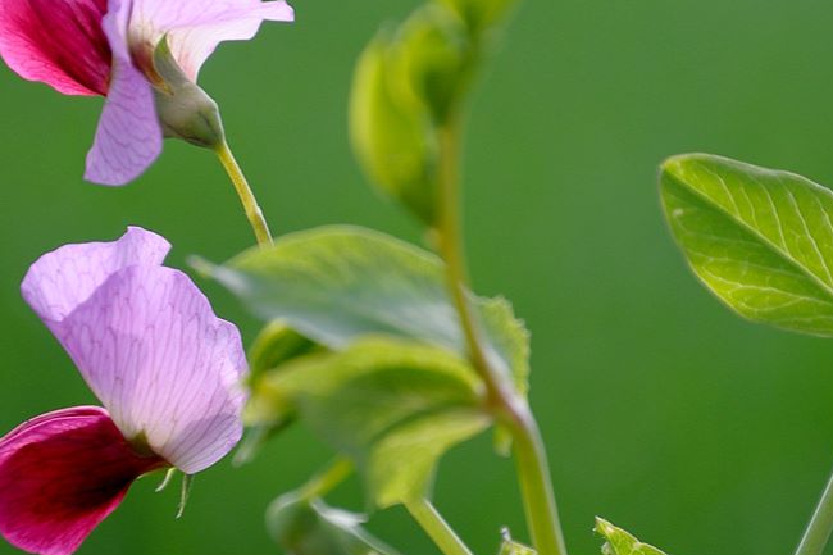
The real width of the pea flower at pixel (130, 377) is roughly 2.8 cm.
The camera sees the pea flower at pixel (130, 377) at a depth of 24.0 cm.
